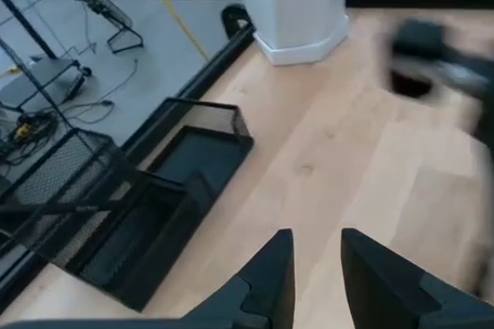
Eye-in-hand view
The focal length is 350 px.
Prompt: how much to nudge the hand left or right for the black organizer @ (x=104, y=216)
Answer in centimetres.
Response: 17.6 cm left

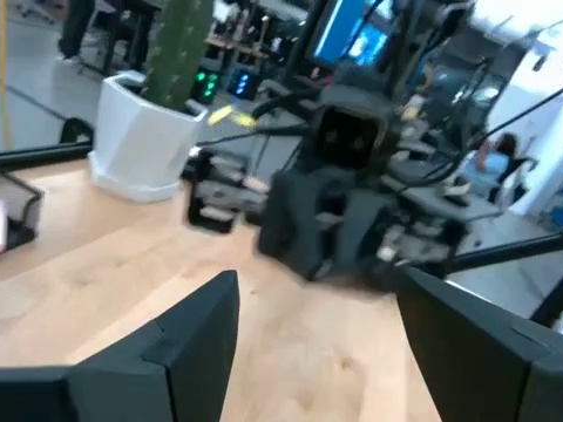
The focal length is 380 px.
Prompt: how much to nudge the hand left or right for the white plant pot @ (x=146, y=134)
Answer in centimetres.
Response: 18.3 cm left

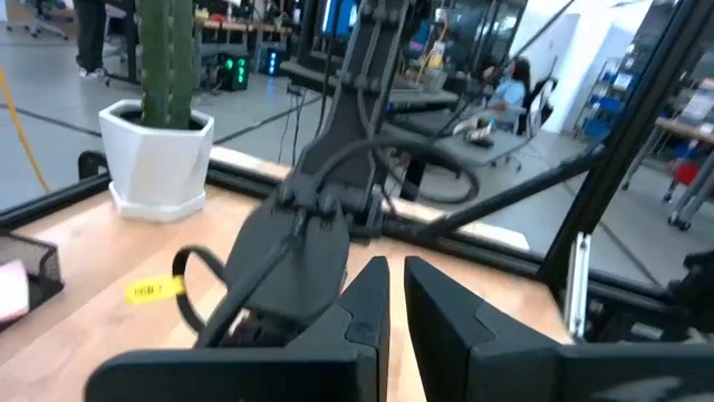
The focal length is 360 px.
Prompt: how much to nudge the hand left or right for the black organizer @ (x=23, y=249)
Answer in centimetres.
Response: 34.8 cm left

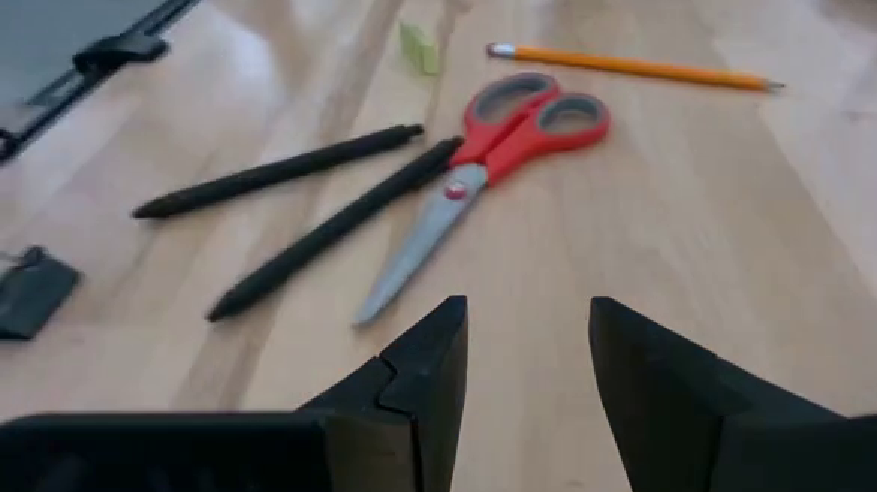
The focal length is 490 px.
Prompt: how much to nudge the hand left or right for the black pen @ (x=430, y=163)
Answer in centimetres.
Response: 3.6 cm left

